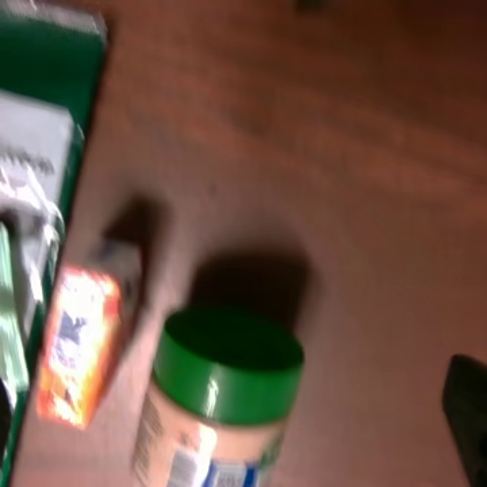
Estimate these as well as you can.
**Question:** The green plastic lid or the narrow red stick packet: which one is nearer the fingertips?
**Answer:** The green plastic lid.

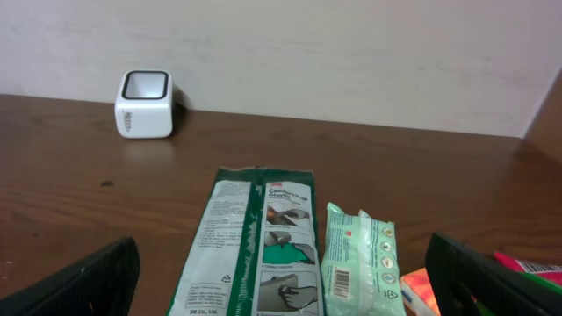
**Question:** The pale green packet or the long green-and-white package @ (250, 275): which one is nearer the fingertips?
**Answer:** The long green-and-white package.

